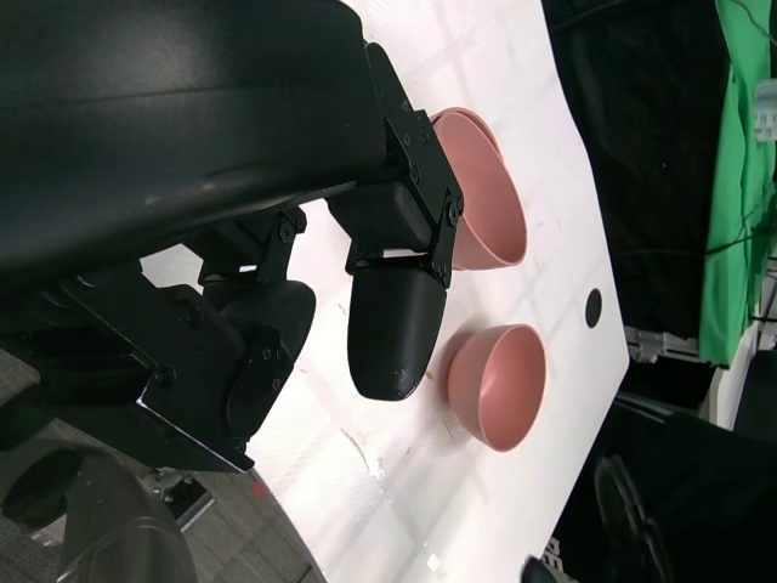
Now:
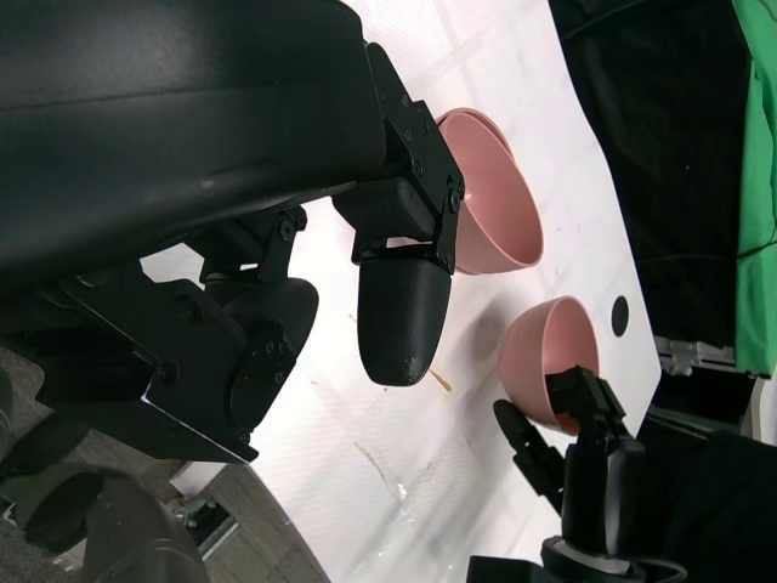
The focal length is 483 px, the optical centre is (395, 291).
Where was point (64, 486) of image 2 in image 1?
[43, 463]
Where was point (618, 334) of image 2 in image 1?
[591, 325]
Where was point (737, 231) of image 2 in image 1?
[707, 229]
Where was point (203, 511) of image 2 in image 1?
[179, 487]
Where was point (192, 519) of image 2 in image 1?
[168, 494]
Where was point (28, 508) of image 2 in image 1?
[5, 484]
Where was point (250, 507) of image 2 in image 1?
[226, 483]
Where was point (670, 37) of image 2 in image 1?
[655, 36]
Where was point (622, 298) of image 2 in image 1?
[596, 290]
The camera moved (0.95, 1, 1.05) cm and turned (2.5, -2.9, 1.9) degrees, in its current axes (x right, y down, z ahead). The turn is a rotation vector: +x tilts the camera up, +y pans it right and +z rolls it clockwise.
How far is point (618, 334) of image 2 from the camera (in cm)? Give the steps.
In image 1: (591, 325)
Lens distortion: small
Corrected for the turn = (591, 325) rotated by (-2.5, 2.9, -1.9) degrees = (622, 340)
Disparity in y = 340 - 334 = 6 px, too small to triangulate
Depth by eye ≈ 67.4 cm
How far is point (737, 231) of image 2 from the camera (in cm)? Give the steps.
In image 1: (707, 229)
Lens distortion: small
Corrected for the turn = (707, 229) rotated by (-2.5, 2.9, -1.9) degrees = (739, 238)
Disparity in y = 238 - 231 = 7 px, too small to triangulate
Depth by eye ≈ 86.9 cm
